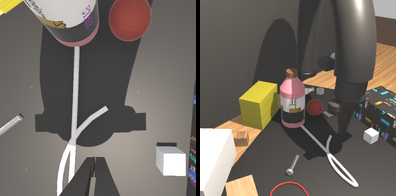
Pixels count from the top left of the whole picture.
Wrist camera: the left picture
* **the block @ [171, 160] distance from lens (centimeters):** 16.8
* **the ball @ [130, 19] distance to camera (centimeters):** 15.0
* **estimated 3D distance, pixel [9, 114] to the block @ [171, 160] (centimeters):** 21.7
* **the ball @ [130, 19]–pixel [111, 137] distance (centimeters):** 14.5
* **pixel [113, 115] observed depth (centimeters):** 19.8
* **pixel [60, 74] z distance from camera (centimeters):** 20.2
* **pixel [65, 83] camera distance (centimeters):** 20.2
